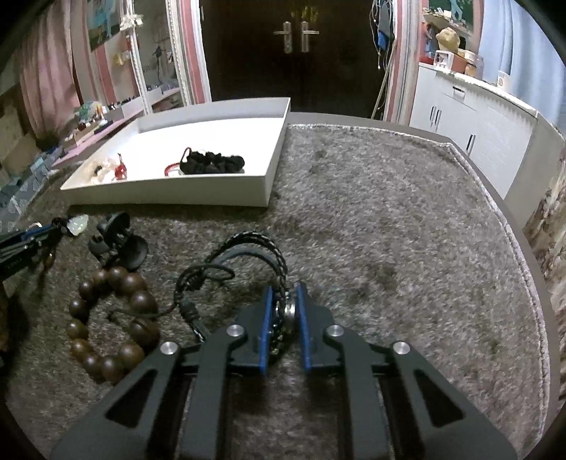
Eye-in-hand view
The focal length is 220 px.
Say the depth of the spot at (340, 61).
122.9cm
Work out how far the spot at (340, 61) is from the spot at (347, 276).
175.2cm
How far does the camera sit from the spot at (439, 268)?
13.9cm
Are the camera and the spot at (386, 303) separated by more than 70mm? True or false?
True
